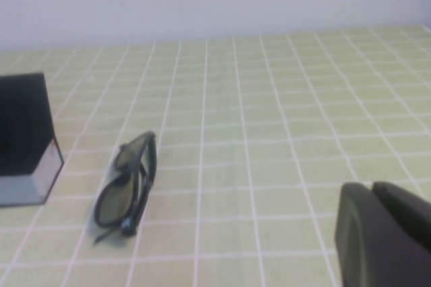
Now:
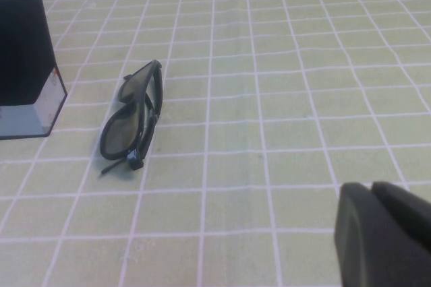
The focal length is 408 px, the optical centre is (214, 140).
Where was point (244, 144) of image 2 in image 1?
[235, 211]
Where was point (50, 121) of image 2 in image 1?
[46, 190]
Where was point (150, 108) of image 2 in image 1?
[144, 177]
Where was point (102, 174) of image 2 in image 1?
[96, 242]
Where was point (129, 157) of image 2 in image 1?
[122, 225]
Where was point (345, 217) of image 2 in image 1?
on the gripper
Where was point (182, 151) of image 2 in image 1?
[175, 219]
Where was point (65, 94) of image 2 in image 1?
[62, 164]
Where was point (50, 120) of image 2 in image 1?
[47, 189]
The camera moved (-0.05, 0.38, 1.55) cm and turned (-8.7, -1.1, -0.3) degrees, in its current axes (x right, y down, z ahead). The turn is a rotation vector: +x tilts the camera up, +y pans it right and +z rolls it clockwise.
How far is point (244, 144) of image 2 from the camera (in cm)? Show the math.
Same point in image 1: (235, 211)
Lens distortion: small
Without the rotation = (235, 211) rotated by (8.7, 1.1, 0.3) degrees = (242, 149)
Disparity in y = 149 - 144 = 5 px, too small to triangulate
Estimated depth ~ 33.3 cm
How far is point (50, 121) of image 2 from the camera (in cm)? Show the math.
Same point in image 1: (46, 190)
Lens distortion: small
Without the rotation = (46, 190) rotated by (8.7, 1.1, 0.3) degrees = (56, 127)
Disparity in x = 56 - 50 = 6 px, too small to triangulate
Estimated depth ~ 36.5 cm
